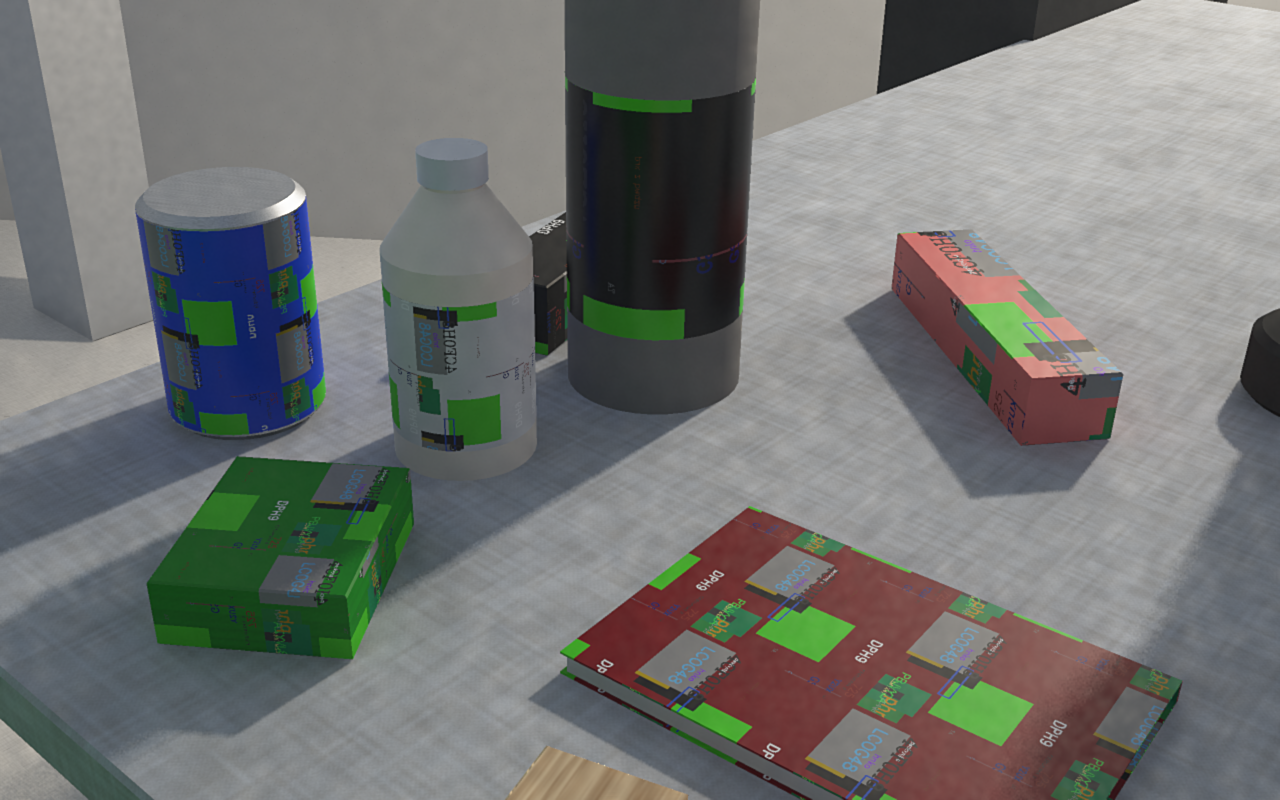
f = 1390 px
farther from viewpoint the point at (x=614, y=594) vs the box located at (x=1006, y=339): The box located at (x=1006, y=339)
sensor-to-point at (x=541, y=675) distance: 49.9 centimeters
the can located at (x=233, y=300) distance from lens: 60.8 centimeters
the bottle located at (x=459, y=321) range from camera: 57.9 centimeters
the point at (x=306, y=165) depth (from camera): 291.6 centimeters
